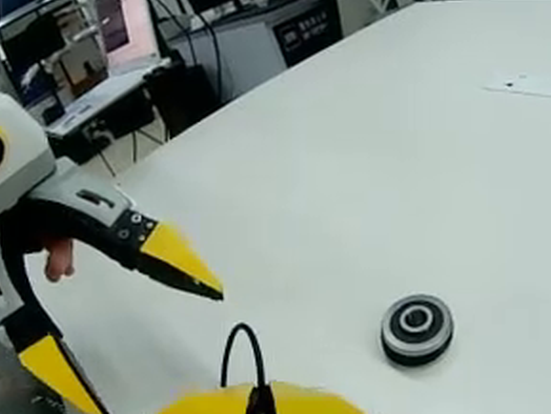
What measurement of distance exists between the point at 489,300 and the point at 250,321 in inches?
6.54

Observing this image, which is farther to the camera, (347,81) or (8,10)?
(8,10)

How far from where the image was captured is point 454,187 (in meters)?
0.327

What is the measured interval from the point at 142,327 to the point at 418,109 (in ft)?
1.293

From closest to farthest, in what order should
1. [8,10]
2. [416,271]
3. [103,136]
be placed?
[416,271], [103,136], [8,10]

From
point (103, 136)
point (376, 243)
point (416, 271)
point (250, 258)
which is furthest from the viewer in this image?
point (103, 136)

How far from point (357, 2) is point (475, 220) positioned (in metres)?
2.382

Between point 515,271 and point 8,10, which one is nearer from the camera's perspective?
point 515,271

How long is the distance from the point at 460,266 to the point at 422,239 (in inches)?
1.66

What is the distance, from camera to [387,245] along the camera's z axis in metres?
0.302

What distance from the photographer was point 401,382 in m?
0.206

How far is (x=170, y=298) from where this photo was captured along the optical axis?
336 millimetres

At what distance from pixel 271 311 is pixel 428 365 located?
12.1 cm

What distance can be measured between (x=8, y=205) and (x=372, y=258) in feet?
0.814

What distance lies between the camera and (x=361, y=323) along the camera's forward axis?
9.87 inches

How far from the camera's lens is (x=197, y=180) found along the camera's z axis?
1.694 ft

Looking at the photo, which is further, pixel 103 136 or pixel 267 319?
pixel 103 136

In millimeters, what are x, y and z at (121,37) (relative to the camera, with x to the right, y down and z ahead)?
(-352, -391, 824)

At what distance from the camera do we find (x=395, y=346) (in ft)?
0.683

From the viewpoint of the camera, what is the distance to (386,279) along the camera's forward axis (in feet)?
0.902

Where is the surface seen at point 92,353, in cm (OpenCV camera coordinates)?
(-15.5, 12.8, 30.5)

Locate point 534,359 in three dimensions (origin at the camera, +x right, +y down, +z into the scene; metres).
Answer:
(0.145, 0.085, 0.180)

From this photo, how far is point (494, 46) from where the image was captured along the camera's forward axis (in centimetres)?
56.8
